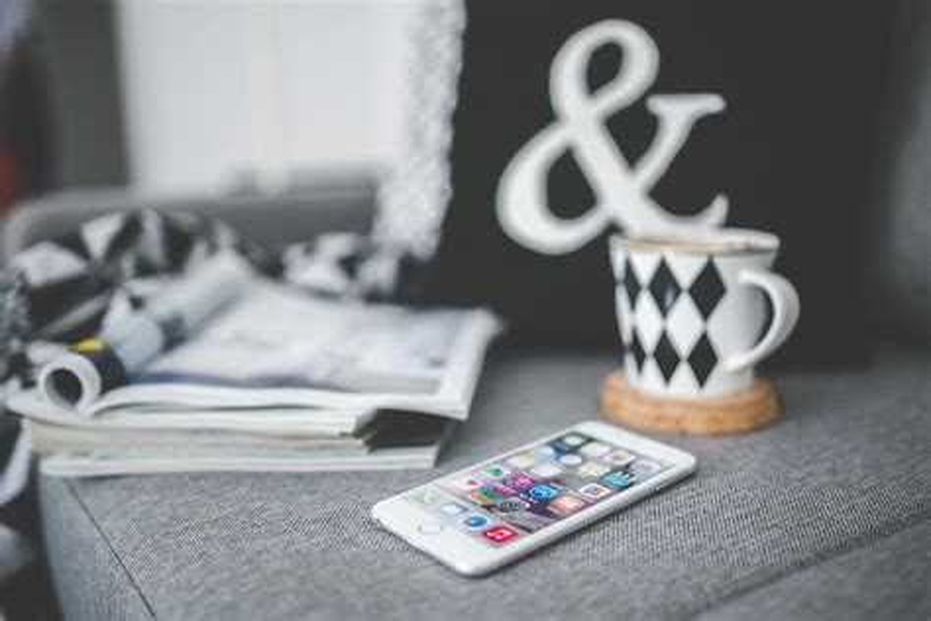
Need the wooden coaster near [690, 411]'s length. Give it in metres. Approx. 0.096 m
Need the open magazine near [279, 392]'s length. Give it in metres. Approx. 0.243 m
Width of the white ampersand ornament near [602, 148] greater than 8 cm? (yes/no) Yes
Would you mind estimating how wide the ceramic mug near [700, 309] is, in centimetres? Approx. 9.5 cm
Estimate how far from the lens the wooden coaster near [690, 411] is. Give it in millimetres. Approx. 597 mm
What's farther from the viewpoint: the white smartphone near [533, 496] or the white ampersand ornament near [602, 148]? The white ampersand ornament
